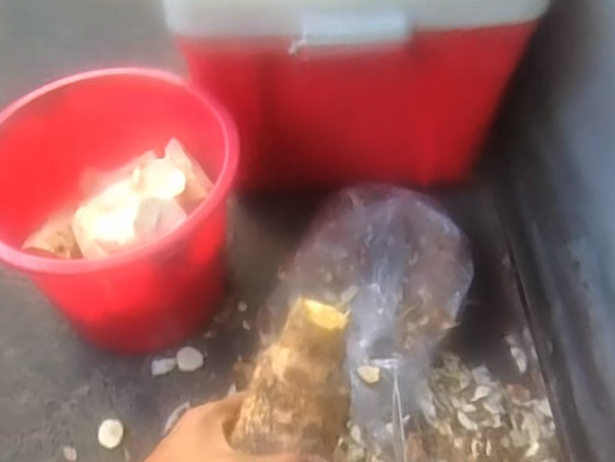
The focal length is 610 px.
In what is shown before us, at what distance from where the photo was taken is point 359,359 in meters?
0.747

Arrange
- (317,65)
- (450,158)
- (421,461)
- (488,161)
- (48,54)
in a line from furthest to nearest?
(48,54) → (488,161) → (450,158) → (317,65) → (421,461)

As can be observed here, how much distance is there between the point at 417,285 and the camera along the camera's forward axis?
2.731 ft

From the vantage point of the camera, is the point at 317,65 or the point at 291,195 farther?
the point at 291,195

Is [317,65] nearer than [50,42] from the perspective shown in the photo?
Yes

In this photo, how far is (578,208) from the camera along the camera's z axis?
0.865m

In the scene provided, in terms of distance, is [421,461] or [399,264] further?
[399,264]

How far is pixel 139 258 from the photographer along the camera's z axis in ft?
2.129

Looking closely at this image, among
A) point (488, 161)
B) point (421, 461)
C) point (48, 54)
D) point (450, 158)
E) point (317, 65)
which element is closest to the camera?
point (421, 461)

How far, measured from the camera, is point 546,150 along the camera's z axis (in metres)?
0.959

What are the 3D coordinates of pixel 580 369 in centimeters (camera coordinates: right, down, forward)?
(34.4, 17.4, 79.9)

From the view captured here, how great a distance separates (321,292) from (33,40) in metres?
0.877

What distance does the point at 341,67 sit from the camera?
803 millimetres

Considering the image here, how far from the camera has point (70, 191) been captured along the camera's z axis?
2.818 feet

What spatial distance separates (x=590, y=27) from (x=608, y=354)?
40.5 centimetres

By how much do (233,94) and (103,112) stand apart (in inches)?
7.08

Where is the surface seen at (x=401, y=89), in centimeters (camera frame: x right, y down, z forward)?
(12.3, -18.5, 81.6)

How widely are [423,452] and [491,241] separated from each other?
359 millimetres

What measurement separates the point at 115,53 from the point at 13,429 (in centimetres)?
86.6

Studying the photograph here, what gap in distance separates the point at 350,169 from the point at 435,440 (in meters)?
0.391

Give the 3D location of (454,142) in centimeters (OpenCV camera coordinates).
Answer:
(20.3, -12.2, 86.6)

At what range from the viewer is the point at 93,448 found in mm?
770

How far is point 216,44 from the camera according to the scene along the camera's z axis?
0.786 meters
